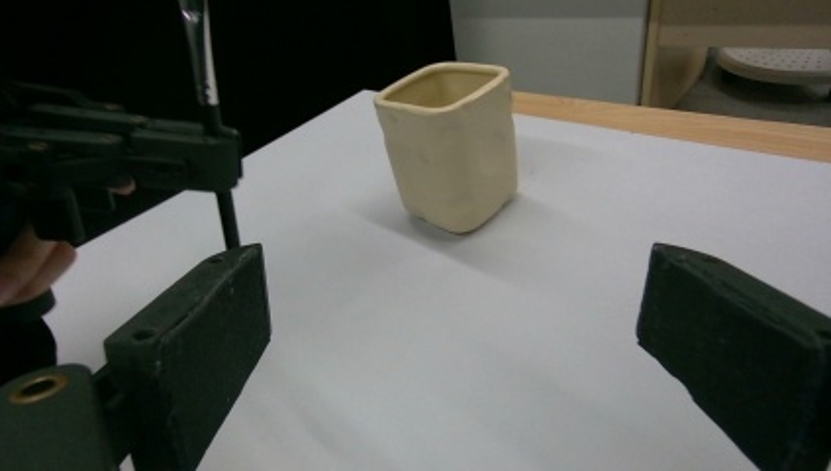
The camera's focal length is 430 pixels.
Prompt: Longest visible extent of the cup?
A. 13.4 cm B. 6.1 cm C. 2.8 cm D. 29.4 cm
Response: A

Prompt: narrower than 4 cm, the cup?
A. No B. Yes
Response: A

